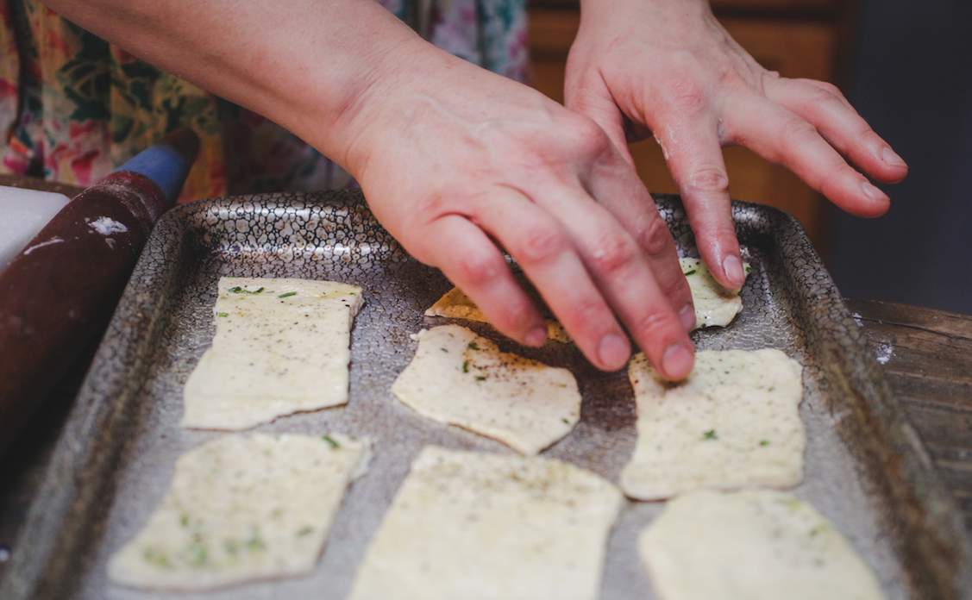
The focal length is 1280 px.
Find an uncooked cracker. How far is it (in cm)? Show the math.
Location: (242, 512)
Endpoints: (109, 578), (366, 452)
Span in pixels = sqrt((366 - 109)^2 + (578 - 452)^2) = 286 px
True span ≈ 9.5 cm
Depth = focal length * true span / span in pixels = 1280 * 9.5 / 286 = 42.5 cm
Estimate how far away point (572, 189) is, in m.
0.46
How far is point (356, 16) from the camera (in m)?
0.50
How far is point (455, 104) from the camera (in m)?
0.48
